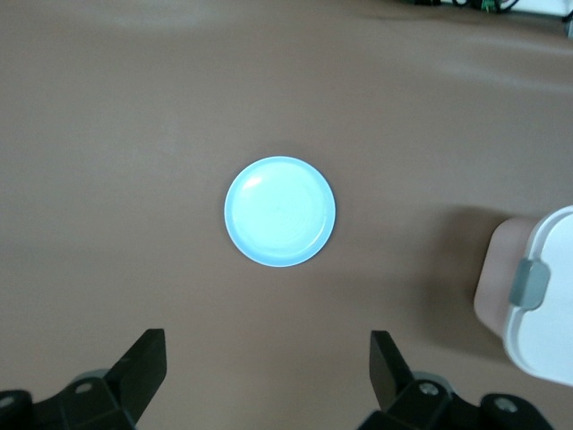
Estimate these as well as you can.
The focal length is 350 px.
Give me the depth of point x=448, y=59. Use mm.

Maybe 585 mm.

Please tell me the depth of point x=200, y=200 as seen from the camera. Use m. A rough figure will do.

Looks like 0.60 m.

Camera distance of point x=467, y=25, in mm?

It's roughly 581 mm from the lens.

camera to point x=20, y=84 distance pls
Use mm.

Depth: 587 mm.

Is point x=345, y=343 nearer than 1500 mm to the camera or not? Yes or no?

Yes.

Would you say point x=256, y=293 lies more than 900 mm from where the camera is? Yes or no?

No.

